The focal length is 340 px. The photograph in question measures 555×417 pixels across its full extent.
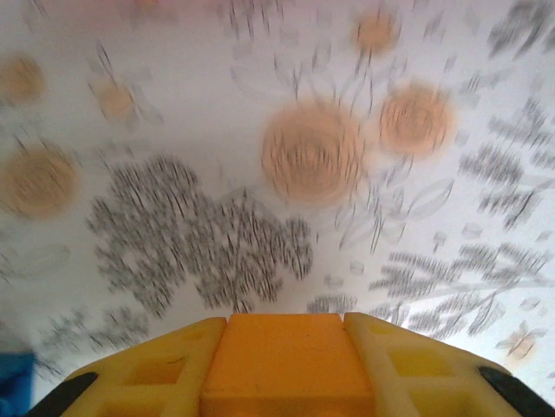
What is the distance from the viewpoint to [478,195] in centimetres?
13.2

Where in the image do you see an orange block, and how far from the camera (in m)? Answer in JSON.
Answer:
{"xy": [286, 360], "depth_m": 0.073}

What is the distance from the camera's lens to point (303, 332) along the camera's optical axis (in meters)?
0.09

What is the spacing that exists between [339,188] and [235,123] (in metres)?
0.05

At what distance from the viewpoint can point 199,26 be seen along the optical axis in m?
0.13

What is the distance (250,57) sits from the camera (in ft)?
0.43

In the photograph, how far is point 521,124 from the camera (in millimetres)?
133

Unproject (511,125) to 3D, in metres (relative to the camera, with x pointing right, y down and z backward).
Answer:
(0.092, -0.033, -0.133)

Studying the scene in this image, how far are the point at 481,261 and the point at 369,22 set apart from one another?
0.10m

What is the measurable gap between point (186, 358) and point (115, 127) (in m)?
0.10

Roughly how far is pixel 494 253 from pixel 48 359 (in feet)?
0.58

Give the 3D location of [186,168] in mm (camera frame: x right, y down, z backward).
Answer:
(-36, -15, -130)

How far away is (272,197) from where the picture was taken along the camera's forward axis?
0.13m

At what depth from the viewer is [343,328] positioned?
3.48 inches

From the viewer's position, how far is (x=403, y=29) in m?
0.13
